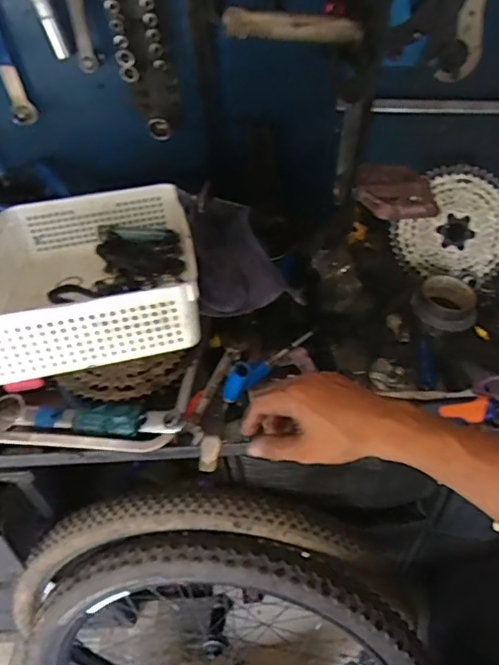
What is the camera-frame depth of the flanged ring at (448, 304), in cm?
82.1
